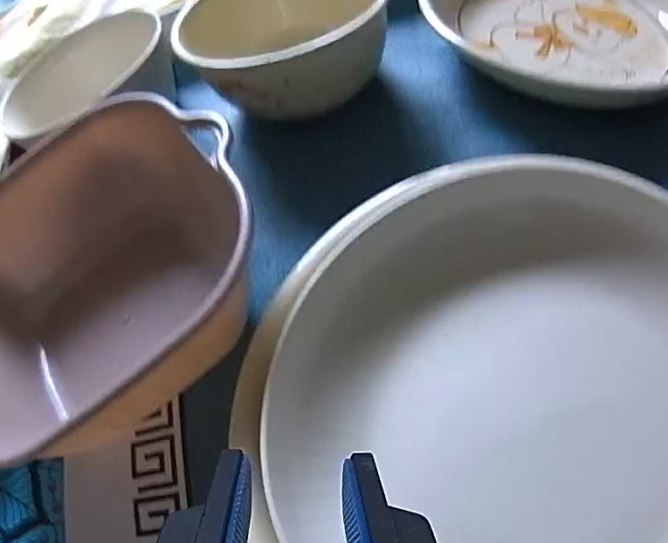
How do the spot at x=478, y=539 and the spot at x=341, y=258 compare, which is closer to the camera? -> spot at x=478, y=539
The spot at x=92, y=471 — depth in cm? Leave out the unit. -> 20.2
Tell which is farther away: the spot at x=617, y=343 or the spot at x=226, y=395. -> spot at x=226, y=395
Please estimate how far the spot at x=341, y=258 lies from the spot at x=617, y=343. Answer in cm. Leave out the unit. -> 10.1
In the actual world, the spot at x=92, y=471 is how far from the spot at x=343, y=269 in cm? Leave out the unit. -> 13.7
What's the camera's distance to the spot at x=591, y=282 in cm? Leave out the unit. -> 17.7
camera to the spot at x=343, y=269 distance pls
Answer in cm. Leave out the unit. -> 18.6
